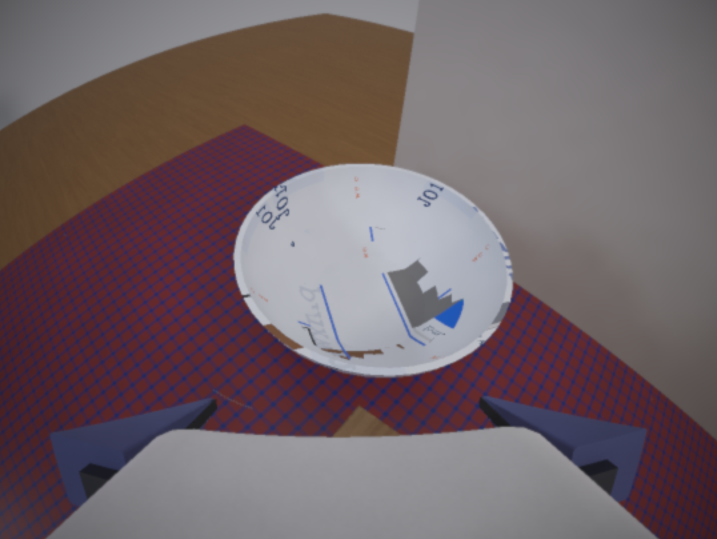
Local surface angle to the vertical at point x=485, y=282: 31°
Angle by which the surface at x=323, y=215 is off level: 53°
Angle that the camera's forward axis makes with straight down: 41°
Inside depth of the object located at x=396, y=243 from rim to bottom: 4.9 cm
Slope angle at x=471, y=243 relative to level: 59°
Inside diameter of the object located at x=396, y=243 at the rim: 14.2 cm
